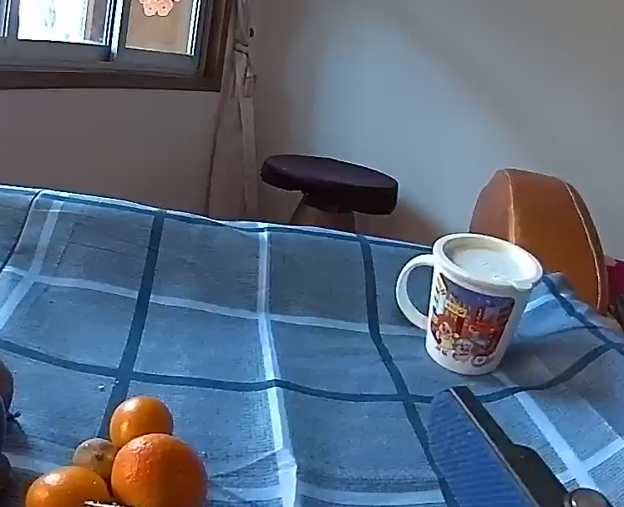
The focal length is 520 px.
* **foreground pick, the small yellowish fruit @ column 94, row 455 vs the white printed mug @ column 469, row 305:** The small yellowish fruit.
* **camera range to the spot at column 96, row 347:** 13.7 in.
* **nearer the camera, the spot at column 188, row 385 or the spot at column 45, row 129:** The spot at column 188, row 385.
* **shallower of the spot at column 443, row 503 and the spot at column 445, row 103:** The spot at column 443, row 503.
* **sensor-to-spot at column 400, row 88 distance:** 95.3 in.
